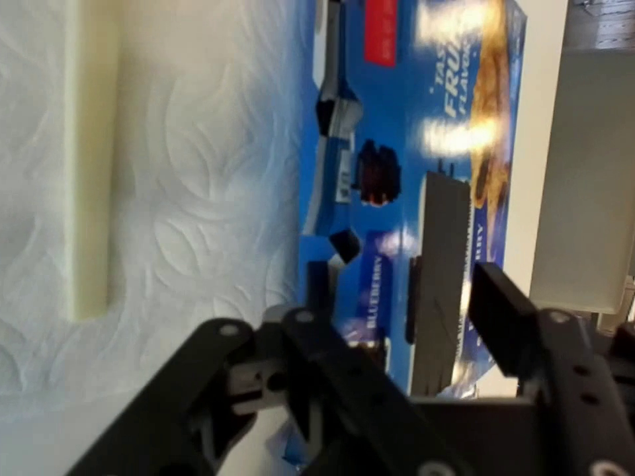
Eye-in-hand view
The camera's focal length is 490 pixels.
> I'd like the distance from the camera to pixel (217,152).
Pixel (217,152) sits 5.9 in from the camera.
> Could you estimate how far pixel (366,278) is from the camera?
Pixel (366,278) lies at roughly 5.6 in from the camera.
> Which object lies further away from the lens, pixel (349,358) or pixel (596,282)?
Given pixel (349,358) and pixel (596,282), the farther one from the lens is pixel (596,282).
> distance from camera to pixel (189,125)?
From where the picture was taken, pixel (189,125) is about 5.5 in away.
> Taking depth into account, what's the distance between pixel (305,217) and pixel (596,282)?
In the real scene, pixel (305,217) and pixel (596,282) are separated by 31.6 in, point to point.
